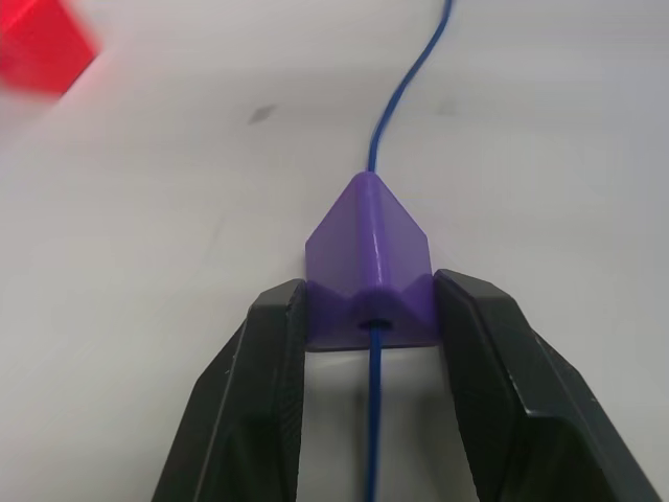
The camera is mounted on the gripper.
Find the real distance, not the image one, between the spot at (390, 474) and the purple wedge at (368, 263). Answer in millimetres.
44mm

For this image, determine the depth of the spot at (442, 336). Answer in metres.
0.087m

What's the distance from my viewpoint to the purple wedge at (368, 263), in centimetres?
8.1cm

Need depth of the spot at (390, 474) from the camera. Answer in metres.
0.084m

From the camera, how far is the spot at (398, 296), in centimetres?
7.9cm

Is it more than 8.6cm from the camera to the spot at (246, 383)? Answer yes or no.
No

